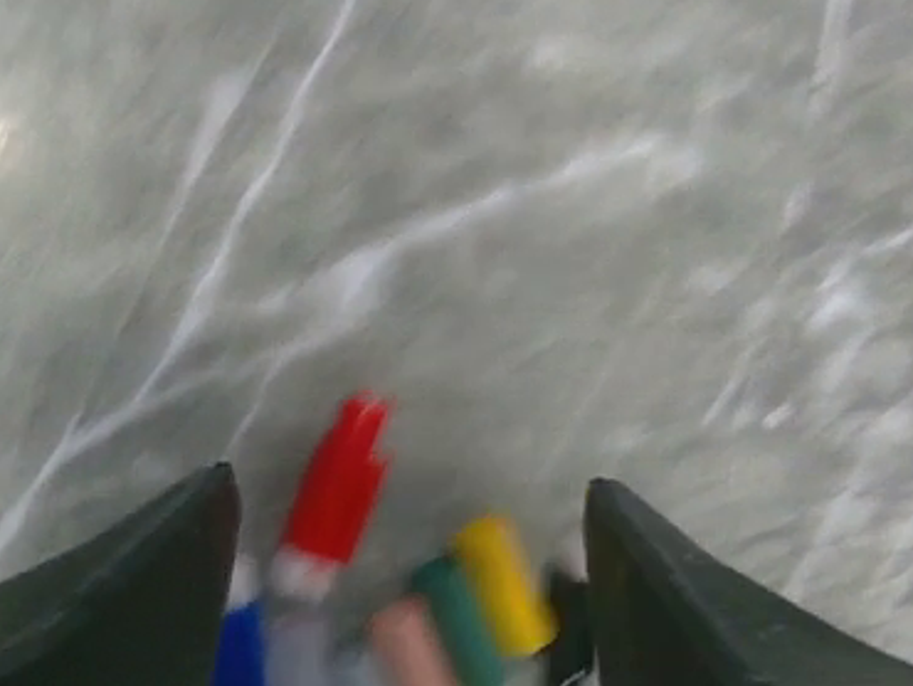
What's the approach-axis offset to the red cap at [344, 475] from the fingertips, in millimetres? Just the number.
26
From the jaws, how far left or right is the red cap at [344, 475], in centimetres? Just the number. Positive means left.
1.5
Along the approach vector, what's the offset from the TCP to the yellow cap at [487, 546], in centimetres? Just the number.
2.5
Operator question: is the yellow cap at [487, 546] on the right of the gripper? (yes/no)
yes
